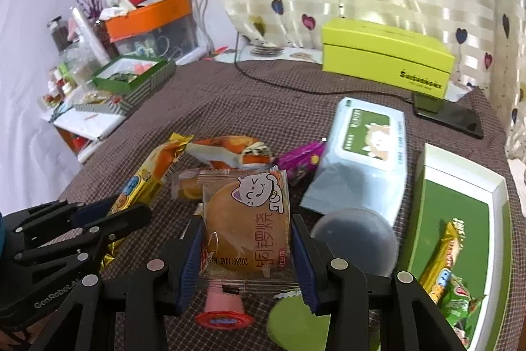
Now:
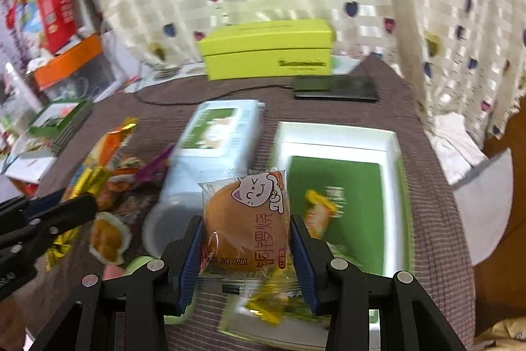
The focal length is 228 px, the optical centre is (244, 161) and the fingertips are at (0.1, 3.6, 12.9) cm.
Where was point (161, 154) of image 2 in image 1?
[308, 149]
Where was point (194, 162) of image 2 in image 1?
[358, 170]
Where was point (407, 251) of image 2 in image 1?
[504, 290]
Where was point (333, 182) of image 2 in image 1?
[456, 214]
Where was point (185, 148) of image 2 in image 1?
[346, 150]
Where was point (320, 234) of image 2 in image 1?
[453, 265]
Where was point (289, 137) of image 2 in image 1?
[429, 161]
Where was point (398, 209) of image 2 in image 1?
[499, 251]
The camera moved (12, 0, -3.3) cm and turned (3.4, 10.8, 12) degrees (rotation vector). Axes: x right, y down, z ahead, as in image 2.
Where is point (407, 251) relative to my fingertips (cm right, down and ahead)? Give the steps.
Match in image 1: (504, 290)
Lens distortion: too large to triangulate
Estimated depth ≈ 15.1 cm
Right of the camera ≈ 14.3 cm
Down from the camera ≈ 7.9 cm
Offset = (right, down, depth) − fingertips = (14.3, 7.9, 15.1) − (0.1, 3.6, 12.9) = (14.2, 4.3, 2.2) cm
Between the fingers? no
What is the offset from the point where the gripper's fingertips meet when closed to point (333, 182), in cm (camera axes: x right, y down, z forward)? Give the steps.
Match in image 1: (456, 214)
Lens distortion: too large to triangulate
Estimated depth ≈ 24.7 cm
Right of the camera ≈ 10.2 cm
Down from the camera ≈ 2.5 cm
Offset = (right, down, depth) − fingertips = (10.2, 2.5, 24.7) − (0.1, 3.6, 12.9) = (10.1, -1.1, 11.8) cm
Between the fingers? no
